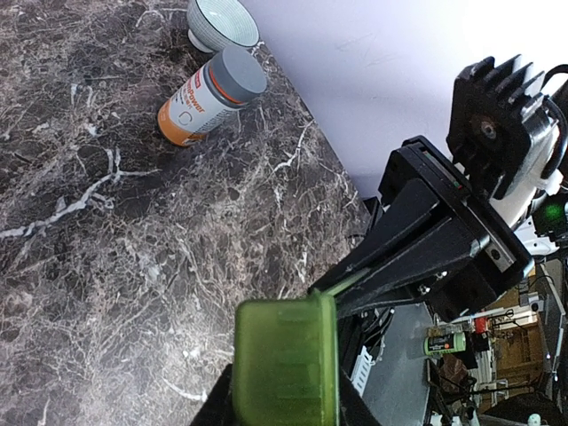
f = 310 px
Can you tell how far the surface at (306, 168) is from the camera? Measure in inches.
Answer: 18.7 inches
Is the distance from the camera to the surface at (328, 19) smaller than the distance from the camera to the surface at (148, 400)?
Answer: no
closer to camera: the surface at (116, 82) or the surface at (468, 356)?
Answer: the surface at (116, 82)
What is the direct line distance between the surface at (116, 82) and the surface at (328, 19)? Measure in inches.
Answer: 16.8 inches
Is distance camera to the surface at (172, 140) smaller than 20 inches?
Answer: yes
